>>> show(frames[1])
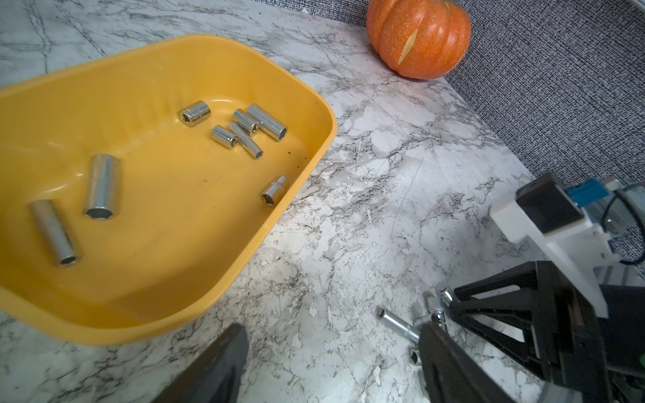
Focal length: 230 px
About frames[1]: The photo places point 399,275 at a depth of 0.23 metres.
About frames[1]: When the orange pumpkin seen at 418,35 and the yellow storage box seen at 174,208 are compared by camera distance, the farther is the orange pumpkin.
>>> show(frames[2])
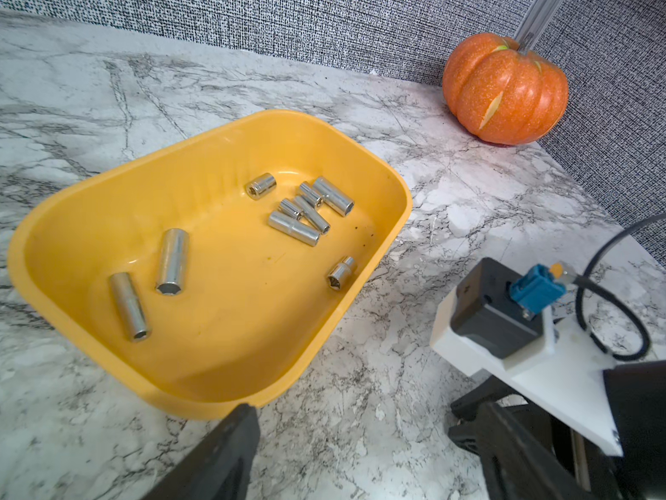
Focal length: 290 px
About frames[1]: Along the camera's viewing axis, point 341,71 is 0.40 metres out.
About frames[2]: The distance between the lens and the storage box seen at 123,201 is 0.19 metres.
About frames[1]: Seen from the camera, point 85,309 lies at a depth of 0.13 metres.
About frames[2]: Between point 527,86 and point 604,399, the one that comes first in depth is point 604,399.
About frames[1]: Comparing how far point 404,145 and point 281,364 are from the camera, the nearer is point 281,364.
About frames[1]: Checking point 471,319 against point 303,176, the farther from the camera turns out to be point 471,319.
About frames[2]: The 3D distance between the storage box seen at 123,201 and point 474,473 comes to 0.29 metres.
